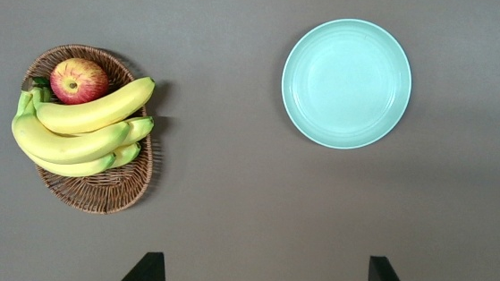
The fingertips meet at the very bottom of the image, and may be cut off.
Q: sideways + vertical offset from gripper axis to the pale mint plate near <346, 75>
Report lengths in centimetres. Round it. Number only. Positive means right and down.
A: (10, -14)
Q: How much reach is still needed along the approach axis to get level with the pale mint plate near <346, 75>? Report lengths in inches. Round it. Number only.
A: 16
